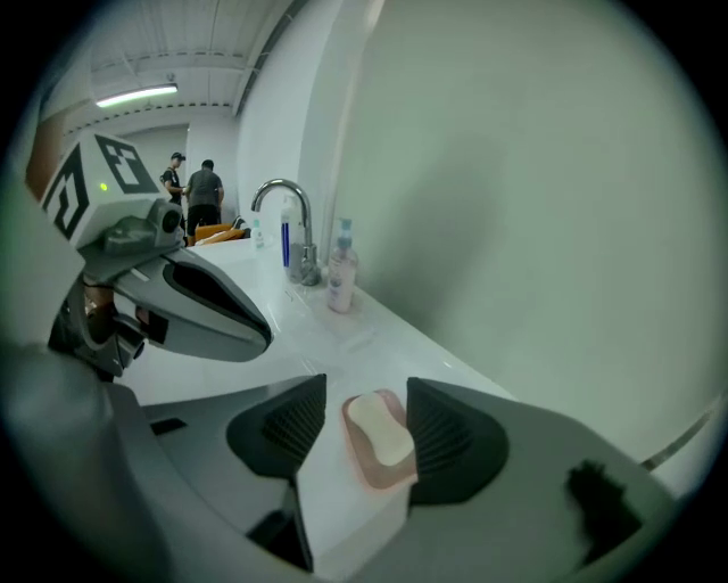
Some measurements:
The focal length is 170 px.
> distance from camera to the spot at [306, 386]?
~8.0 centimeters.
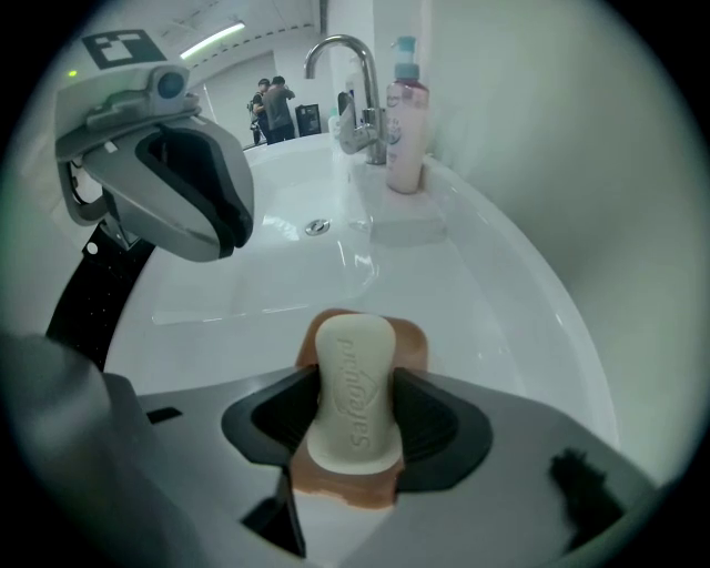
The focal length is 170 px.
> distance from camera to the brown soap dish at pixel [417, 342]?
~10.2 centimeters.
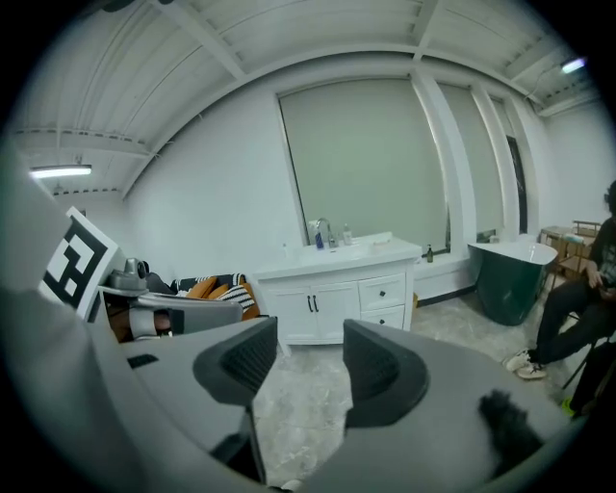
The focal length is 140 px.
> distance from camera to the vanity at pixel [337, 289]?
~83.1 centimeters.
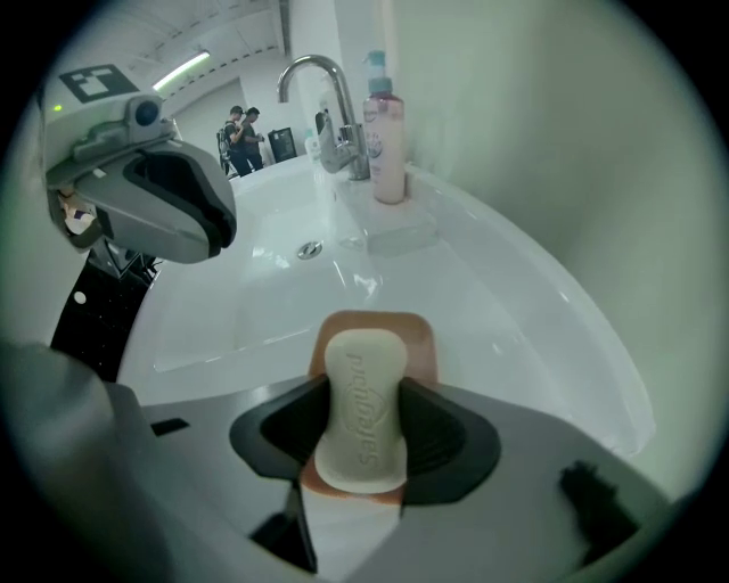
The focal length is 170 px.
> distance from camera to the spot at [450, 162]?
~32.0 centimeters.
